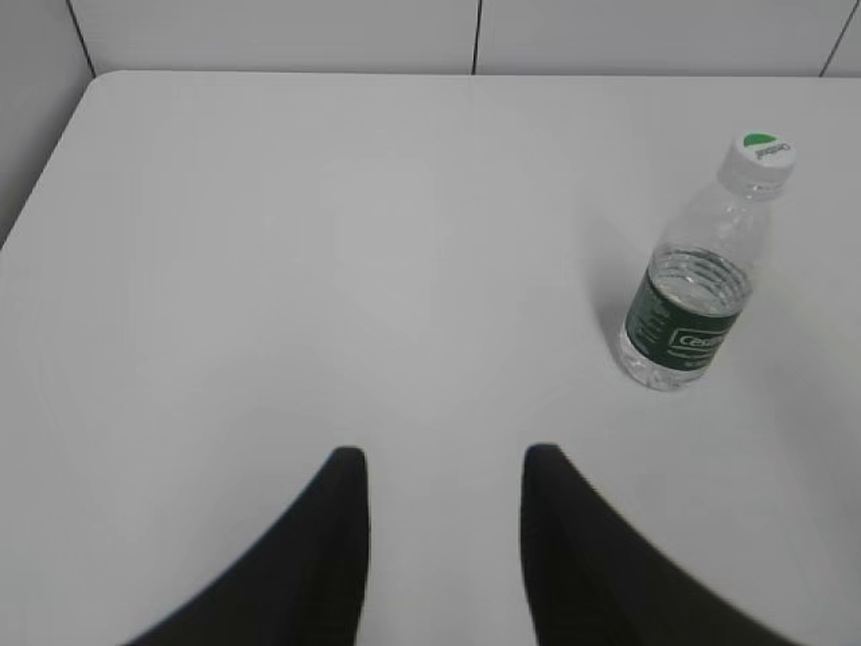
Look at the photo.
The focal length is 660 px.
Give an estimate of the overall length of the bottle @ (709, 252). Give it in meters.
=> Approx. 0.175 m.
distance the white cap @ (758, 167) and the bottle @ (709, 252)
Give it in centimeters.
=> Approx. 5.7 cm.
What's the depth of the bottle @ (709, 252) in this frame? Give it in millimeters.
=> Approx. 379 mm.
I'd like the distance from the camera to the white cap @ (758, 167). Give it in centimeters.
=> Approx. 33.8 cm.
